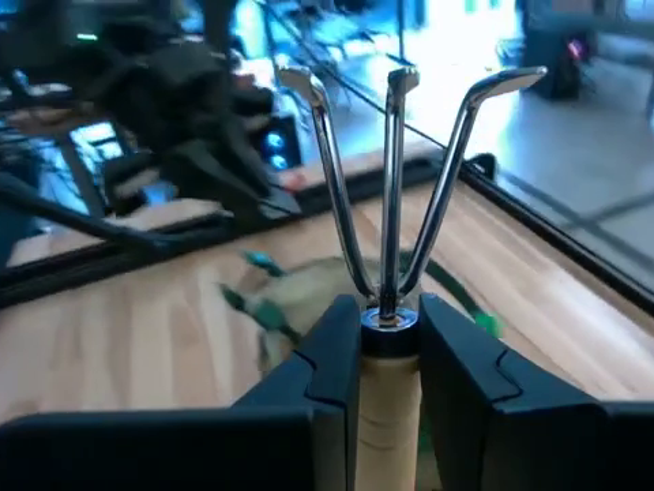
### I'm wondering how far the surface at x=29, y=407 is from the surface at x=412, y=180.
About 587 mm.

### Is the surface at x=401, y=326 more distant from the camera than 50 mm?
Yes.

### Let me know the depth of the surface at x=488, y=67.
About 3794 mm.

